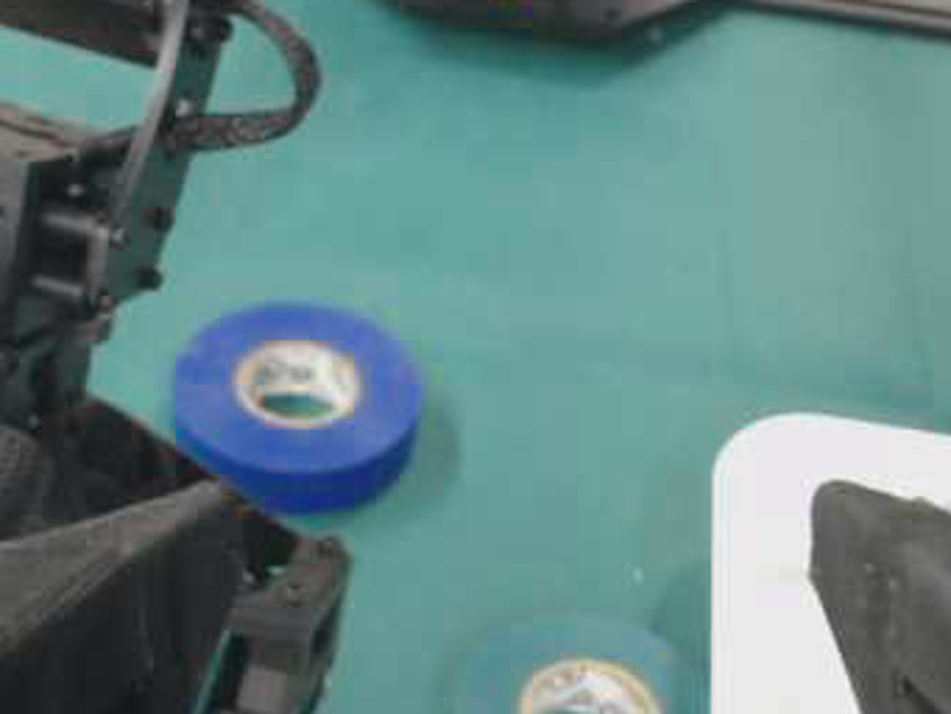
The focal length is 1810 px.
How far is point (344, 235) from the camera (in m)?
0.598
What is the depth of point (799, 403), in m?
0.575
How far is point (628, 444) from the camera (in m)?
0.548
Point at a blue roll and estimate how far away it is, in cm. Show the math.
Position in the image: (294, 394)
Endpoints: (177, 409), (419, 409)
Apparent size = 419 − 177 = 242 px
Actual size ≈ 6.8 cm
Distance from the camera = focal length × actual size / apparent size = 1810 × 6.8 / 242 = 50.9 cm
